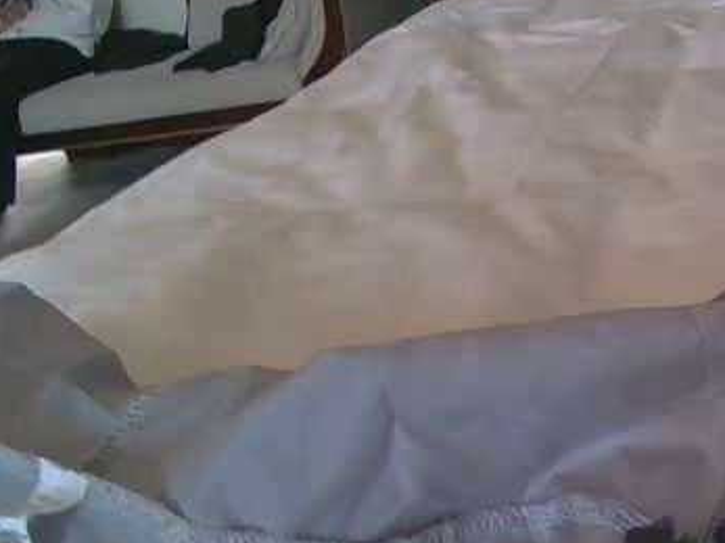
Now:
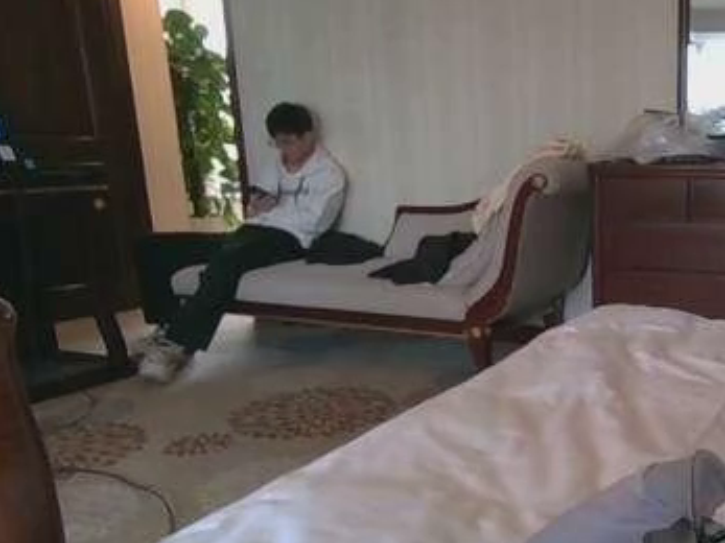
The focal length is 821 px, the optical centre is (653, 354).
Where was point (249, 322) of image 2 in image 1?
[60, 160]
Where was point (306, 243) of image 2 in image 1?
[87, 50]
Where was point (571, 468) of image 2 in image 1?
[419, 153]
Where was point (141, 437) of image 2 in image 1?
out of view
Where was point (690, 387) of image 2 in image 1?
[562, 48]
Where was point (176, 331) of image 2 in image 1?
out of view
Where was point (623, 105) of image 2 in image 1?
out of view
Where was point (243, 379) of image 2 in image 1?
[72, 224]
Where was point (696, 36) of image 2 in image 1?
out of view
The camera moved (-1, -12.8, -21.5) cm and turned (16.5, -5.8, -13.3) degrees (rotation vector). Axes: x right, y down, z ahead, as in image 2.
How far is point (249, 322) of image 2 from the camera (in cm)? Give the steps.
Match in image 1: (60, 160)
Lens distortion: too large to triangulate
Depth ≈ 433.7 cm
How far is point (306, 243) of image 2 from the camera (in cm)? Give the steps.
Match in image 1: (87, 50)
Lens distortion: too large to triangulate
Depth ≈ 399.8 cm
